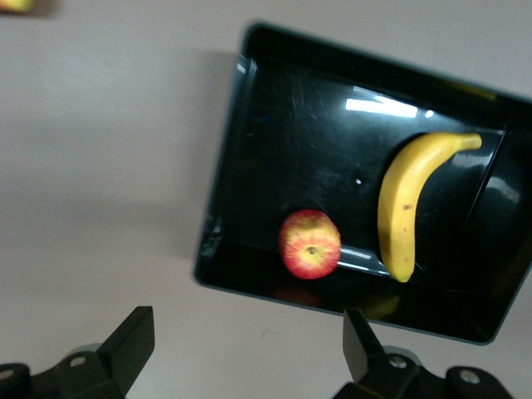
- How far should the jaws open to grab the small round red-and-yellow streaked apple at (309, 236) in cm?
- 6.5 centimeters
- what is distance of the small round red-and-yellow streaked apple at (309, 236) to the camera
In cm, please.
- 33.8 centimeters
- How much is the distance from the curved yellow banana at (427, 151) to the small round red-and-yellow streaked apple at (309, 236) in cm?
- 15.8 centimeters
